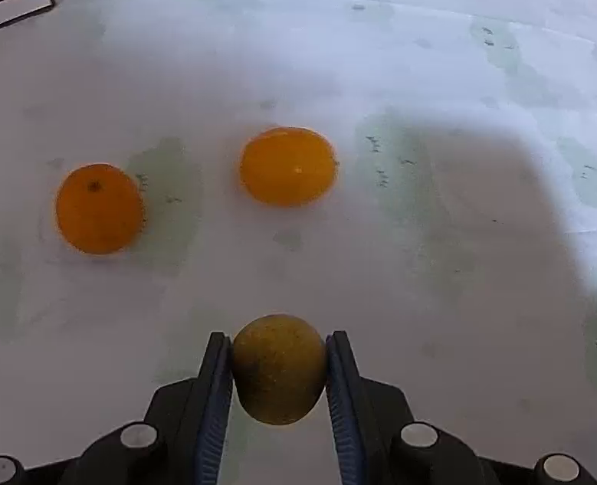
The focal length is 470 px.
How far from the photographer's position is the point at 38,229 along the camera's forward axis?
0.20 metres

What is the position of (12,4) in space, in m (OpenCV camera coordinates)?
(-0.192, -0.160, 0.245)

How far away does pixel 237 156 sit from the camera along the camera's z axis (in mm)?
234

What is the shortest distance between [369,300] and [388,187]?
6.3 cm

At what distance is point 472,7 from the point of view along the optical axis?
1.072 ft

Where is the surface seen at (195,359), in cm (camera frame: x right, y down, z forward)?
(-4.3, 4.9, 19.0)

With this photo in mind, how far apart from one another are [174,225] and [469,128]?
18.1 cm

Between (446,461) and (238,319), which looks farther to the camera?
(238,319)

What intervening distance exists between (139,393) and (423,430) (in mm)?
136

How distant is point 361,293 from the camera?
213 millimetres

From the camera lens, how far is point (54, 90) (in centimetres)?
23.5

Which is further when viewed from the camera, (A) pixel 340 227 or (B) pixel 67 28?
(B) pixel 67 28

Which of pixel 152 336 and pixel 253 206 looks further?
pixel 253 206

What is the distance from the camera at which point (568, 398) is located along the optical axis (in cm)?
20.5

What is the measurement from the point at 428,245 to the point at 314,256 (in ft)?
0.19

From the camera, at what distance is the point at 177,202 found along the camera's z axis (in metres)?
0.22

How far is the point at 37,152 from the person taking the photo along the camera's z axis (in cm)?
21.7
